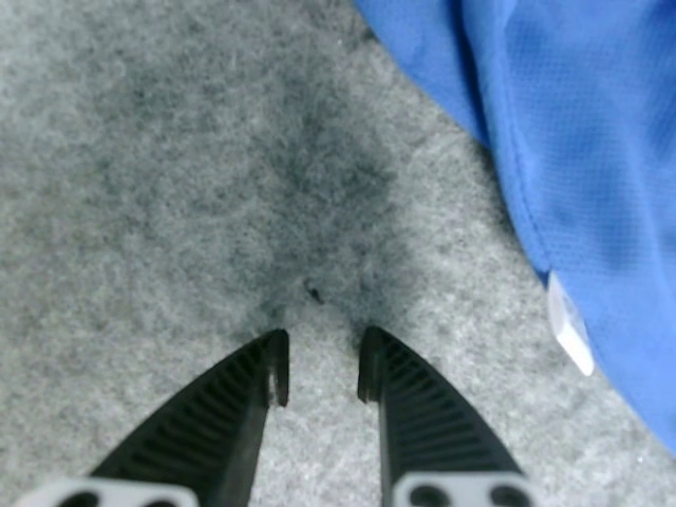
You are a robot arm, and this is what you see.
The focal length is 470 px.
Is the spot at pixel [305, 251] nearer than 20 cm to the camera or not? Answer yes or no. yes
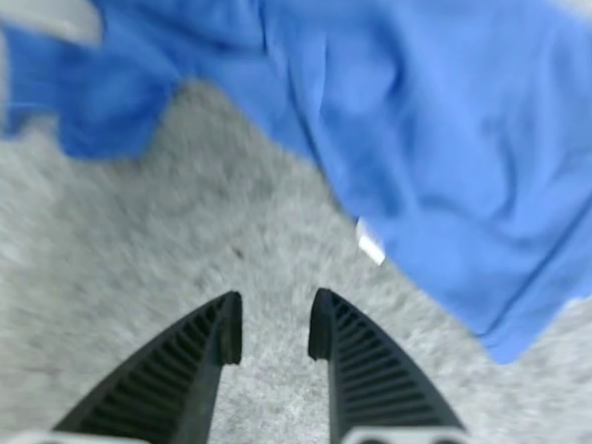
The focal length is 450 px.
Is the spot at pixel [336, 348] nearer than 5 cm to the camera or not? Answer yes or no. no
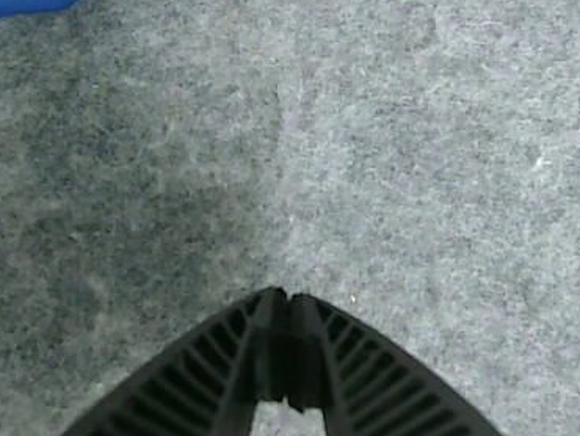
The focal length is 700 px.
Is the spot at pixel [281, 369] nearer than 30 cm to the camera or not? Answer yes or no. yes
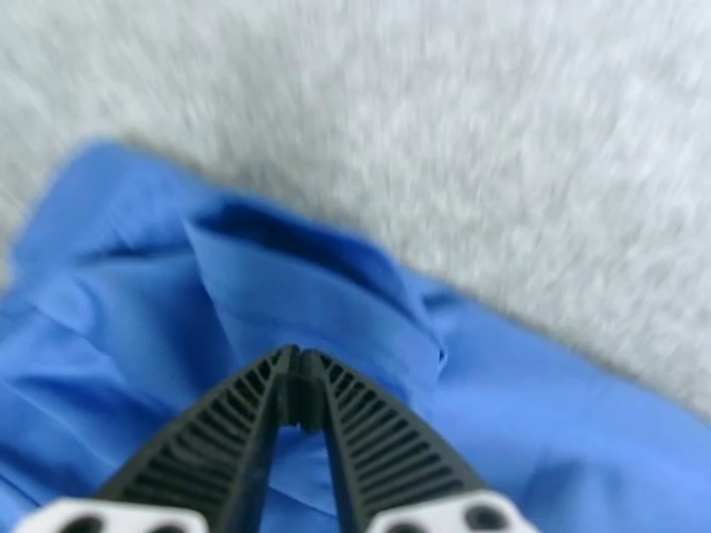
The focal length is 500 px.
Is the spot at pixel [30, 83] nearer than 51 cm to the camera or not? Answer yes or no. yes
